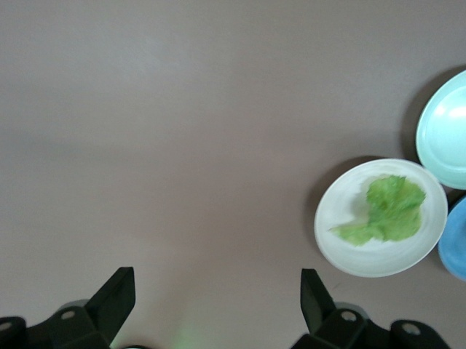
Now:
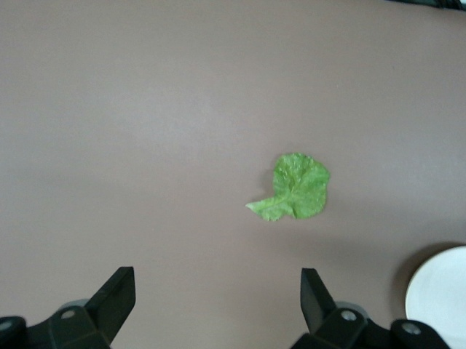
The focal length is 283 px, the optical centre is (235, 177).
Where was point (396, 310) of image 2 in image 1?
[310, 230]
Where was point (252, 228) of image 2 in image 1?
[151, 152]
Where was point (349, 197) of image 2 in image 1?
[256, 110]
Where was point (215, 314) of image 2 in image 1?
[124, 246]
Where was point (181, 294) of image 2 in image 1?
[86, 228]
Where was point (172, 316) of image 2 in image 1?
[81, 251]
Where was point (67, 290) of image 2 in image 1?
out of view
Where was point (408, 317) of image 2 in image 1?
[318, 236]
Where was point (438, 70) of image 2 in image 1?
out of view
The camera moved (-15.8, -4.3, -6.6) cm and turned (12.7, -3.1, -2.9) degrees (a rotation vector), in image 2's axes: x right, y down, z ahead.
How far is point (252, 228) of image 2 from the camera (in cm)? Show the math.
Same point in image 1: (151, 152)
Lens distortion: small
Without the rotation = (151, 152) rotated by (-12.7, 3.1, 2.9) degrees = (167, 211)
Shift in x = 167 - 252 = -85 px
Pixels from centre = 167 - 235 = -68 px
Depth = (focal length * move right - pixels from centre * move ahead) / shift = (283 * (-15.8) - (-68) * (-6.6)) / (-85) = (-4471.4 - 448.8) / (-85) = -4920.2 / (-85) = 57.9 cm
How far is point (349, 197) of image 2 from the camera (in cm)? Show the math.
Same point in image 1: (256, 110)
Lens distortion: small
Without the rotation = (256, 110) rotated by (-12.7, 3.1, 2.9) degrees = (272, 175)
Shift in x = 272 - 349 = -77 px
Pixels from centre = 272 - 235 = 37 px
Depth = (focal length * move right - pixels from centre * move ahead) / shift = (283 * (-15.8) - 37 * (-6.6)) / (-77) = (-4471.4 - (-244.2)) / (-77) = -4227.2 / (-77) = 54.9 cm
